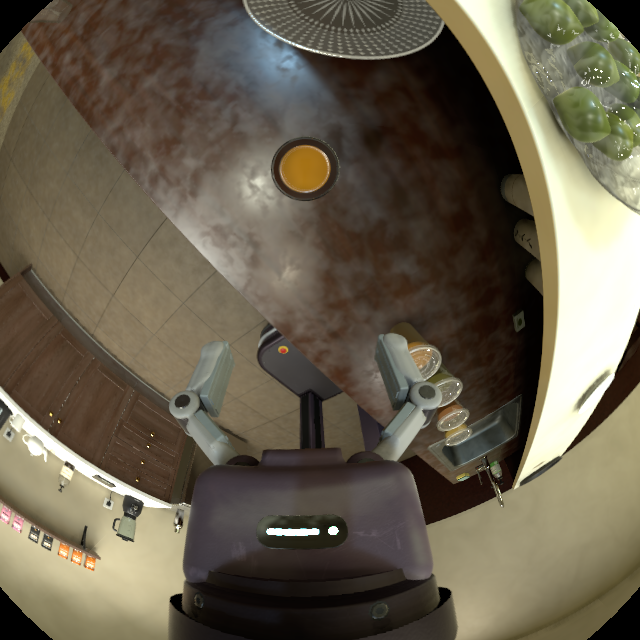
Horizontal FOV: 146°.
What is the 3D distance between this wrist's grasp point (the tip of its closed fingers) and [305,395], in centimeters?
135.2

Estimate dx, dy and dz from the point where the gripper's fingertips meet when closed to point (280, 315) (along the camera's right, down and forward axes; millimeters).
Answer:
(-68, -23, 362)

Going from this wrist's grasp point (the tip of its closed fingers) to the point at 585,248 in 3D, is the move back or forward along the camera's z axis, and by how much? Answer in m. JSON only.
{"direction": "forward", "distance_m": 0.031}

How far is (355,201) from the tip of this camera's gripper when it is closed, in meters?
0.326

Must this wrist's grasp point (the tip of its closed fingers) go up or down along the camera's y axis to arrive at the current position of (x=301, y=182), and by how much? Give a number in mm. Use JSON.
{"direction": "up", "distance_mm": 170}

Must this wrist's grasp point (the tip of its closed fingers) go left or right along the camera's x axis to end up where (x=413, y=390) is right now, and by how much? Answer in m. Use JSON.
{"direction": "right", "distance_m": 0.043}

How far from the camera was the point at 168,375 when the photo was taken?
1.681m

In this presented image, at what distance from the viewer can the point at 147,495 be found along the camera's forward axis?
3.686 ft

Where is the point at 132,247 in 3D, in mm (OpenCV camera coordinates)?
(-1064, -412, 1108)

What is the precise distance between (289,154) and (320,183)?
49mm

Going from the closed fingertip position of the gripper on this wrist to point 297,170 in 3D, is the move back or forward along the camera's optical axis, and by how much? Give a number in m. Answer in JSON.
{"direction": "forward", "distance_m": 0.128}

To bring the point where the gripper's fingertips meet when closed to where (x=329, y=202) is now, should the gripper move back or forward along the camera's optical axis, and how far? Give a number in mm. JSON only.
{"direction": "forward", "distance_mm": 247}

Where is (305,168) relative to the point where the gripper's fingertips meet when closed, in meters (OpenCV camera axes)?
(-0.008, -0.184, 0.127)

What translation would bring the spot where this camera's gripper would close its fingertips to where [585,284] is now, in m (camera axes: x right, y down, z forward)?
(0.324, -0.056, 0.057)

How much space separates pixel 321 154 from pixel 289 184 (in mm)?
50

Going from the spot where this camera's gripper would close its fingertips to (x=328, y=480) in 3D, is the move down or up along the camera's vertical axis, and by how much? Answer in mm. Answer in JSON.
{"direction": "down", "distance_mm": 23}

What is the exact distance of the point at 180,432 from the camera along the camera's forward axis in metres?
1.727

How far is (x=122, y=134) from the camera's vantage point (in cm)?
25.0

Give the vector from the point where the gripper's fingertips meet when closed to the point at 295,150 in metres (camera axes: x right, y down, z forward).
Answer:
(-0.019, -0.201, 0.114)
